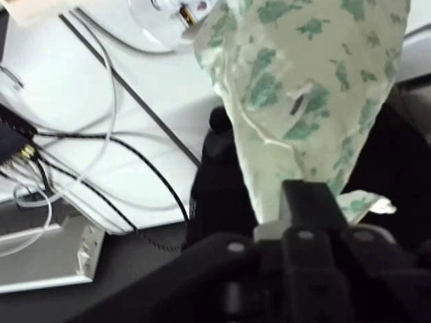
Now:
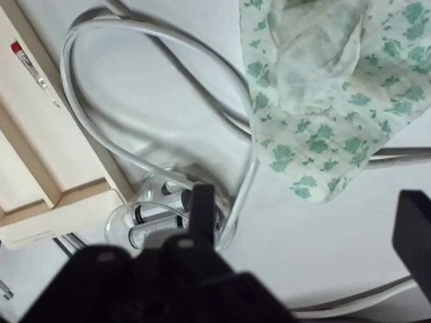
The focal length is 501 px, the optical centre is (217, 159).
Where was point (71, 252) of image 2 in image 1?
[81, 32]
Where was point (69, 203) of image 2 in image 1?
out of view
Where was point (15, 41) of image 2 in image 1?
out of view
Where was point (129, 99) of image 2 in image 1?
out of view
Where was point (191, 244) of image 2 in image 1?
on the gripper
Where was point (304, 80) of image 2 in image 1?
out of view
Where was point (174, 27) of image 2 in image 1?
out of view
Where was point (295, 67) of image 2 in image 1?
out of view
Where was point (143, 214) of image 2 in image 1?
out of view
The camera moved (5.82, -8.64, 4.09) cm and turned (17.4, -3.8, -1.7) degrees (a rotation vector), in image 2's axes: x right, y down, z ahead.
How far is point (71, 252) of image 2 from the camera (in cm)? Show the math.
In image 1: (81, 32)
Lens distortion: small
Corrected for the turn = (81, 32) rotated by (-17.4, 3.8, 1.7) degrees = (121, 184)
Disparity in y = 184 - 252 = -68 px
Pixels from centre = 184 - 159 = 25 px
Depth = (focal length * move down - pixels from centre * move ahead) / disparity = (501 * (-8.64) - 25 * 4.09) / (-68) = (-4328.64 - 102.25) / (-68) = -4430.89 / (-68) = 65.2 cm
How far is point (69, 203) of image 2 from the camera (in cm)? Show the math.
In image 1: out of view, so can't triangulate
Depth: about 56.8 cm
